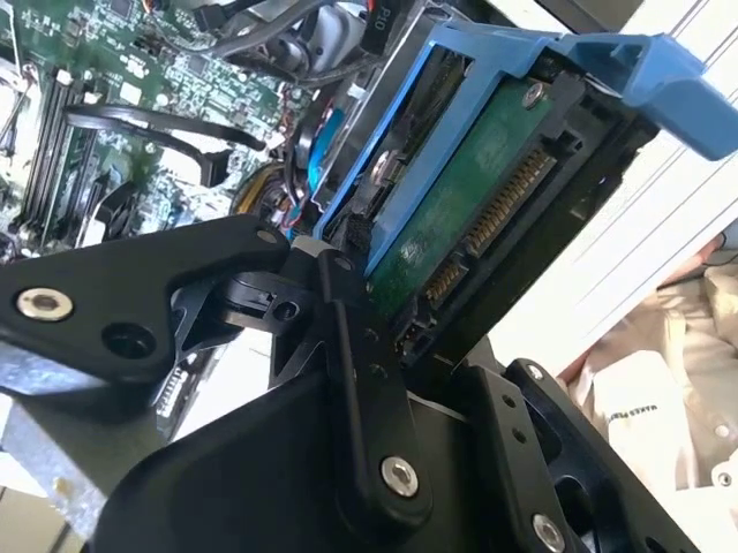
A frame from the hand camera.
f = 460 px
Between pixel 235,218 and pixel 330,384, the one that comes first in depth is pixel 330,384.
Pixel 330,384 and pixel 595,393 sit about 0.638 meters from each other.
The range from the camera to pixel 474,143 is 0.107 meters.
Pixel 408,139 is at a depth of 0.150 meters.
Relative to the camera, pixel 172,30 sits at a depth of 0.321 meters.
The photo places pixel 595,393 at a depth of 0.616 meters.
Seen from the camera, pixel 497,462 lies at a depth of 0.078 meters.
